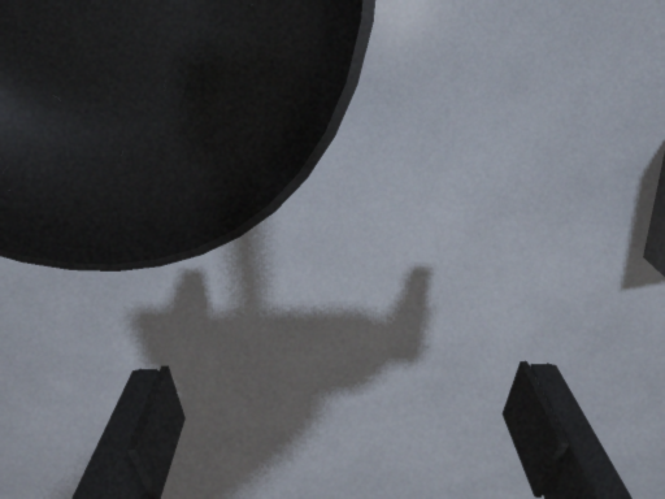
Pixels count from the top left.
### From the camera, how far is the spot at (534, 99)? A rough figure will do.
Maybe 15 centimeters.

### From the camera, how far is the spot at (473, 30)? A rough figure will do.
Maybe 14 centimeters.

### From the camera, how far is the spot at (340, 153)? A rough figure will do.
Maybe 16 centimeters.

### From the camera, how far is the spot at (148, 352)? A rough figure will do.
Maybe 22 centimeters.

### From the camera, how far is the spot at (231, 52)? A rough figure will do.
Maybe 14 centimeters.

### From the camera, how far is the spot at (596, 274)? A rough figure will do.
Maybe 20 centimeters.

